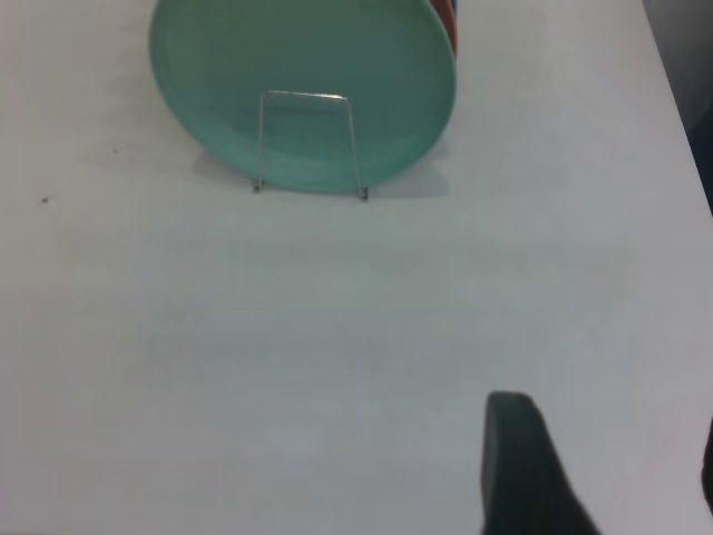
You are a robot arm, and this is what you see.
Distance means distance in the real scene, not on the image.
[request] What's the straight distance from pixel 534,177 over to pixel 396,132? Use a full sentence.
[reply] From pixel 534,177 to pixel 396,132 it is 122 millimetres.
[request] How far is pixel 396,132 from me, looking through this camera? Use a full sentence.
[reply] Pixel 396,132 sits 514 millimetres from the camera.
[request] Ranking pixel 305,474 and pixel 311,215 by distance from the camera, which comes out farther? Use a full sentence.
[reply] Between pixel 305,474 and pixel 311,215, the more distant from the lens is pixel 311,215.
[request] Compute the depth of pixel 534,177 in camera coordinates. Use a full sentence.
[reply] Measured from the camera, pixel 534,177 is 548 millimetres away.
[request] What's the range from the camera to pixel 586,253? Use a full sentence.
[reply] Pixel 586,253 has a depth from the camera of 512 millimetres.
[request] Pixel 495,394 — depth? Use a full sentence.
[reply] Looking through the camera, pixel 495,394 is about 450 millimetres away.
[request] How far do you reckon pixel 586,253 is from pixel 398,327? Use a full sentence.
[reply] The distance of pixel 586,253 from pixel 398,327 is about 157 millimetres.
